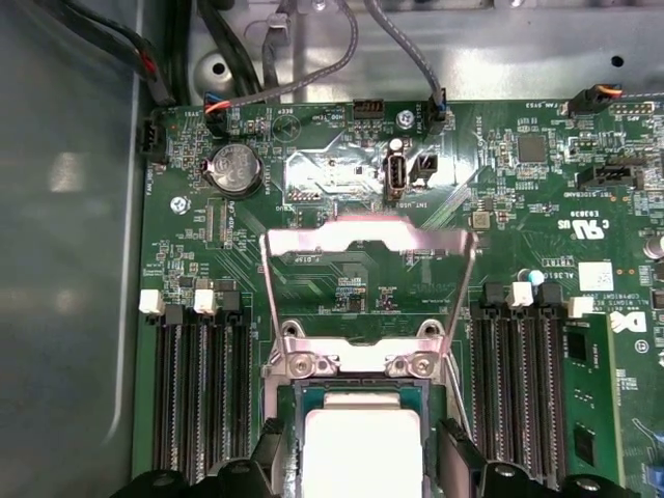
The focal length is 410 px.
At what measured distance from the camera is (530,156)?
169 millimetres

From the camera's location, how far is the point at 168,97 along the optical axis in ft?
0.549

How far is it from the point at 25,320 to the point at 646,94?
0.241 metres

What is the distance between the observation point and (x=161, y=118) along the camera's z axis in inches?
6.92

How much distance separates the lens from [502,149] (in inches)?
6.69

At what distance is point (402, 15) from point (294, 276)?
0.438ft

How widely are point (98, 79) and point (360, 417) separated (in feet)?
0.508

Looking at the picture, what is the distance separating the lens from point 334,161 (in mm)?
171

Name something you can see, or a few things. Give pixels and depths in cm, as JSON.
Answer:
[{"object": "coin battery", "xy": [234, 168], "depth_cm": 16.5}, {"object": "cpu cover", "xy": [368, 241], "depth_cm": 16.7}]

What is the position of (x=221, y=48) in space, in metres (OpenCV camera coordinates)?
(-0.052, -0.097, 0.192)

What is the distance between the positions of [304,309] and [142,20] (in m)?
0.143

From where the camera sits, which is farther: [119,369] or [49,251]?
[119,369]

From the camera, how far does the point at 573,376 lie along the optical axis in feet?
0.485

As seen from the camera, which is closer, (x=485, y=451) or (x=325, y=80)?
(x=485, y=451)

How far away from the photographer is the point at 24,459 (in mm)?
112

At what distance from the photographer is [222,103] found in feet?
0.506

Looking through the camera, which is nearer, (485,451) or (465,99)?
(485,451)

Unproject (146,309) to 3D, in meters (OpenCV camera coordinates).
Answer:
(-0.066, 0.020, 0.148)
